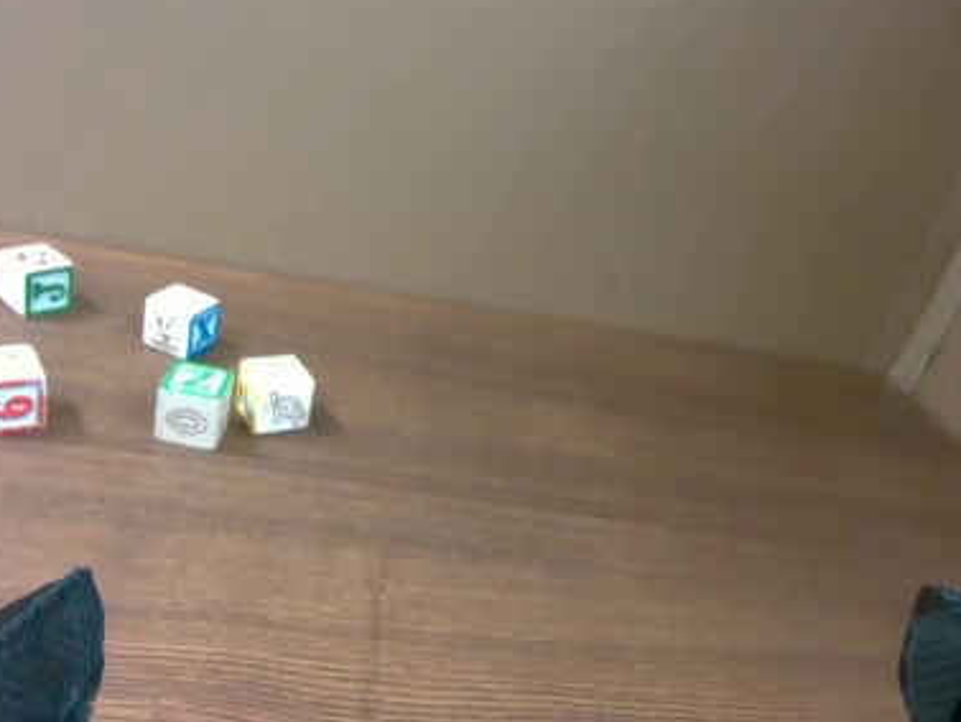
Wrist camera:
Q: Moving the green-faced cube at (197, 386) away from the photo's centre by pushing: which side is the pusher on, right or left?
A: Right
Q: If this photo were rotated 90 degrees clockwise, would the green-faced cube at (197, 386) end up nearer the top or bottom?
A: Top
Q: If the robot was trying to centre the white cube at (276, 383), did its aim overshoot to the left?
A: No
